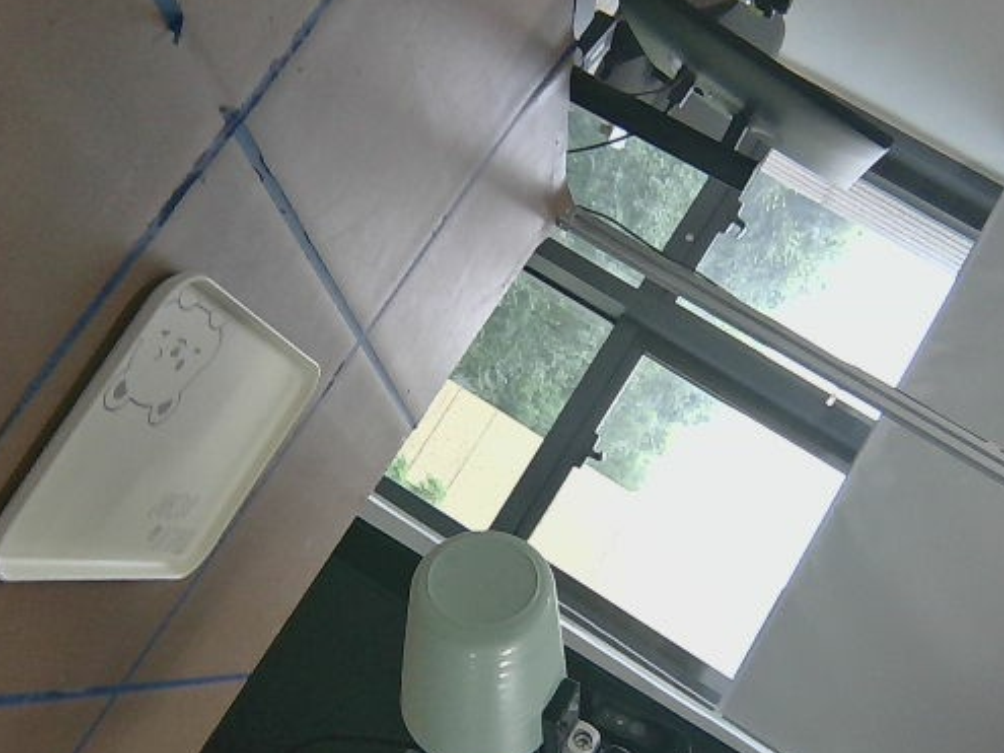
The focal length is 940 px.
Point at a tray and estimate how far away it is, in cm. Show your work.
Position in the image: (169, 437)
Edge pixels: (74, 579), (252, 315)
Apparent size = sqrt((252 - 74)**2 + (579 - 315)**2) = 318 px
Actual size ~ 22.5 cm
Distance from the camera = focal length * actual size / apparent size = 940 * 22.5 / 318 = 66.5 cm
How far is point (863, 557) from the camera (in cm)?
241.3
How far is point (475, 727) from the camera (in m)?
0.538
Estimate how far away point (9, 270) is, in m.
0.457
